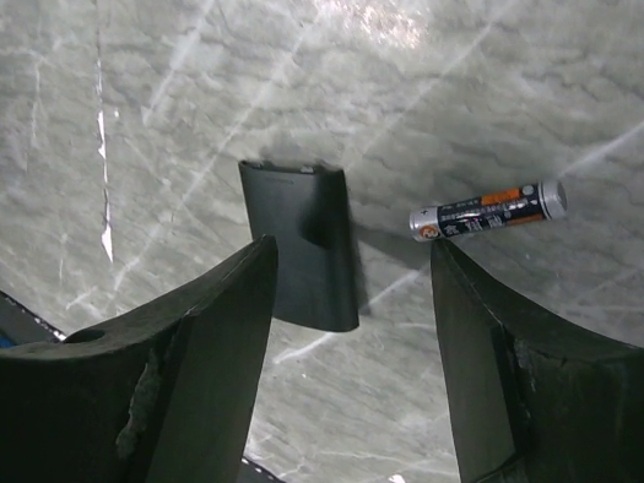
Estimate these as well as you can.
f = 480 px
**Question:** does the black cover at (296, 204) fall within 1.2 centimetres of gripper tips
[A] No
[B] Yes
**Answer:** [A] No

